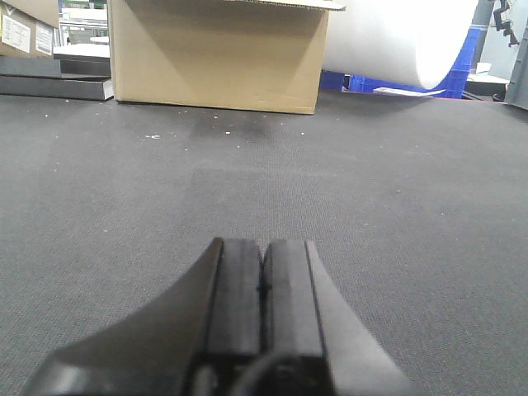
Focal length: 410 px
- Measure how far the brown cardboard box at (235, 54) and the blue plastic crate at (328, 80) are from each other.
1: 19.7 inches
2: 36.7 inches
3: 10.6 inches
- 1
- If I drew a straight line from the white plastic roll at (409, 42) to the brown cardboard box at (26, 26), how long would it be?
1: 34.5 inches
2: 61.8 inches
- 1
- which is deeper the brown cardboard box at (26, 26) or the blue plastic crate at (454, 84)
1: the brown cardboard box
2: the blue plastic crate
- 2
